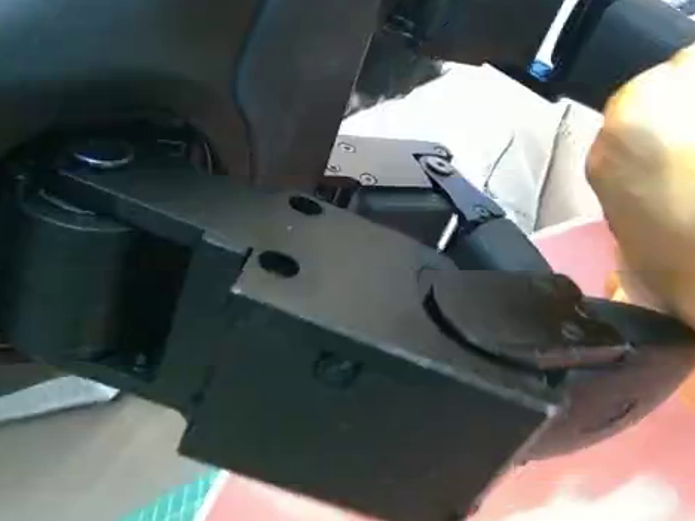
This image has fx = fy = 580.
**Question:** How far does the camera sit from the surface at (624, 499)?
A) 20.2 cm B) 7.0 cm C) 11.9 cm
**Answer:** A

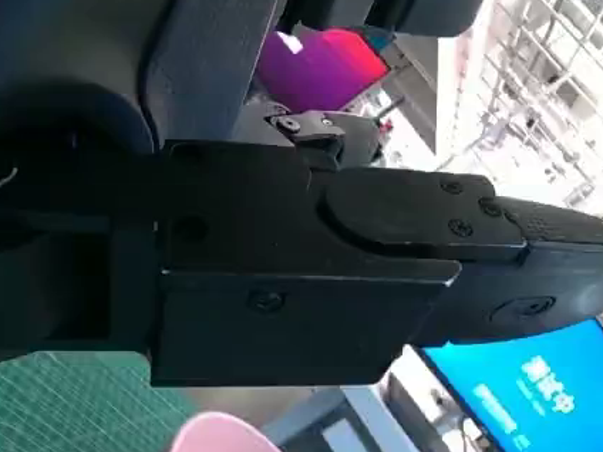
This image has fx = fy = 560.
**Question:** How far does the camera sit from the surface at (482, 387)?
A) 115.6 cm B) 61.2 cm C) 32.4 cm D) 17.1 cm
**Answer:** A

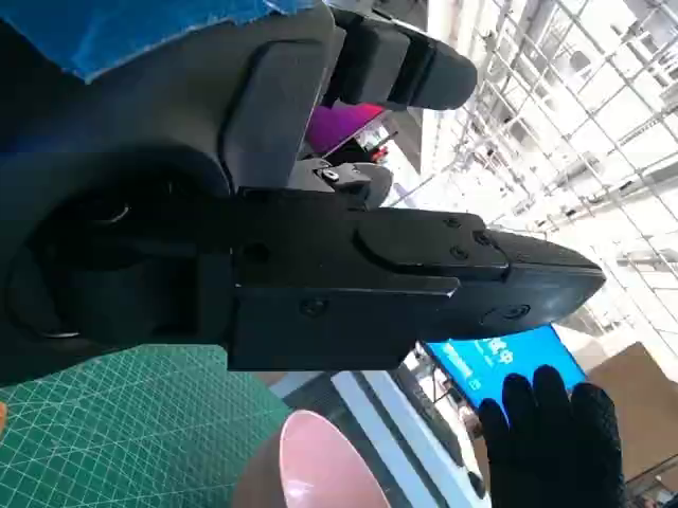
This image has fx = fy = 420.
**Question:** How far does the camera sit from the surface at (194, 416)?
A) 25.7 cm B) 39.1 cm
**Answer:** B

